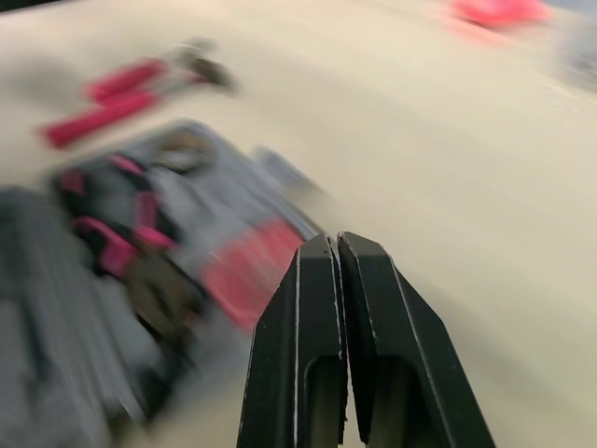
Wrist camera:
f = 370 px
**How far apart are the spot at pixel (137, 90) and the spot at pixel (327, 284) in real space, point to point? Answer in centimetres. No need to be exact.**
35 centimetres.

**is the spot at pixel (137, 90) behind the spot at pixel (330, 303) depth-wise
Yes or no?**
Yes.

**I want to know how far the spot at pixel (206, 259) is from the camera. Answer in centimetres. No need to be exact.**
20 centimetres.

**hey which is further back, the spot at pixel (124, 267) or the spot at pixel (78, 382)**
The spot at pixel (124, 267).

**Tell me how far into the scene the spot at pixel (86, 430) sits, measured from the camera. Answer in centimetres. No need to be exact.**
14 centimetres.

